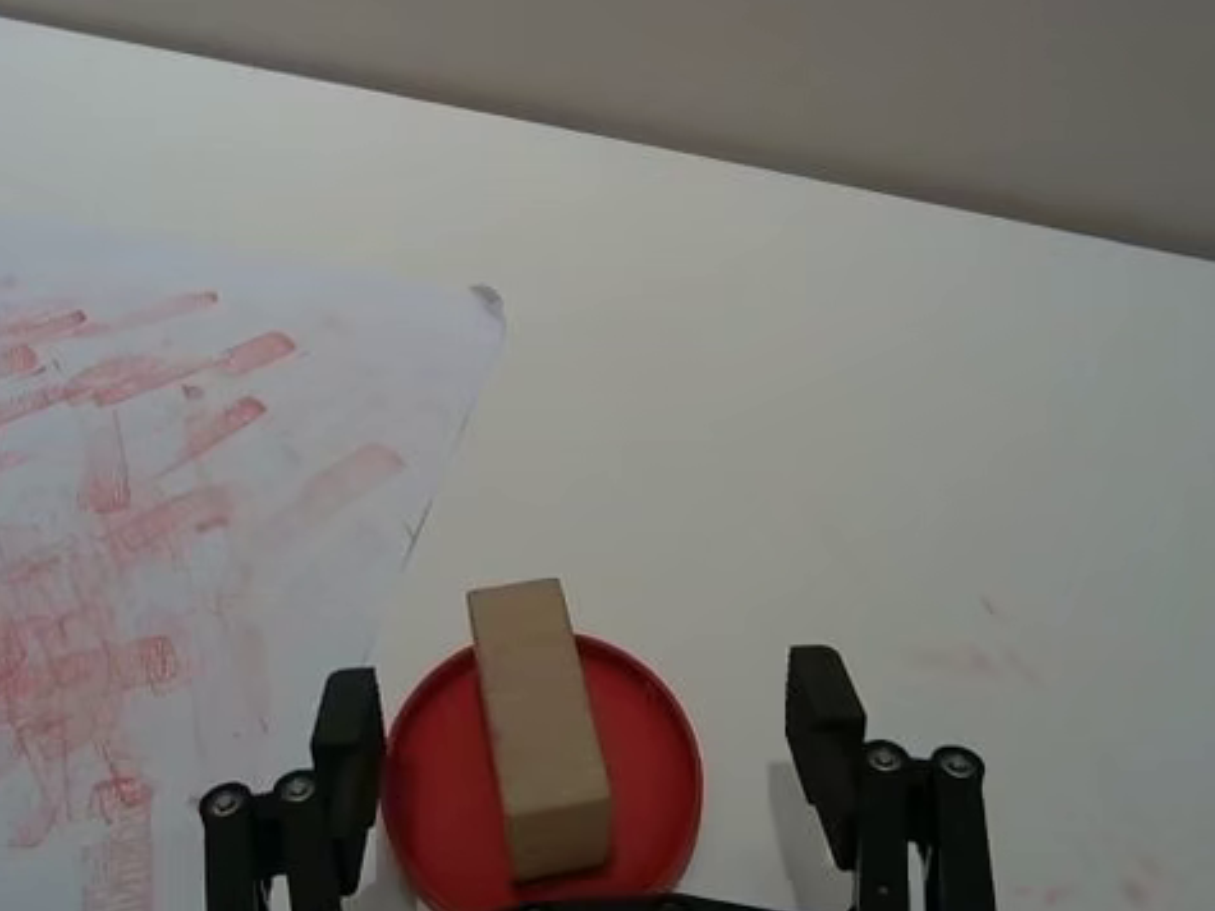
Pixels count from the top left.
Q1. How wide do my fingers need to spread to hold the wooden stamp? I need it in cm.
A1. 1.8

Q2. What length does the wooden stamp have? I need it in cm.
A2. 5.3

